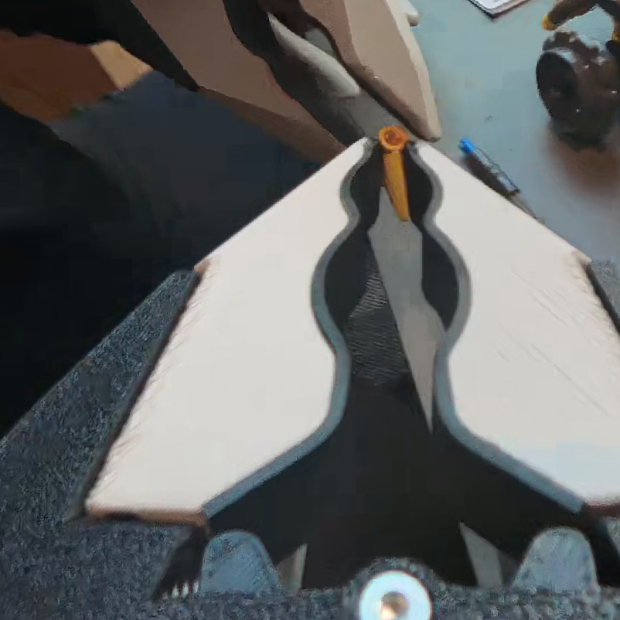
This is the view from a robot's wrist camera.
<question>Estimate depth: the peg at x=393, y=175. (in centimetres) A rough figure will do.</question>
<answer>14</answer>
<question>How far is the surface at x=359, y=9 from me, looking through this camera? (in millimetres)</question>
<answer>138</answer>
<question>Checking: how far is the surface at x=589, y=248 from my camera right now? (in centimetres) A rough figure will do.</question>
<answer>19</answer>
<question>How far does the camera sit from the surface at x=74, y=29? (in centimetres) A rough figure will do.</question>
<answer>38</answer>
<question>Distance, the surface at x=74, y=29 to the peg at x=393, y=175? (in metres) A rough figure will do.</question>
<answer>0.32</answer>
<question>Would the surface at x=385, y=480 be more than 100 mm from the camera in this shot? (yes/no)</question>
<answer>Yes.</answer>
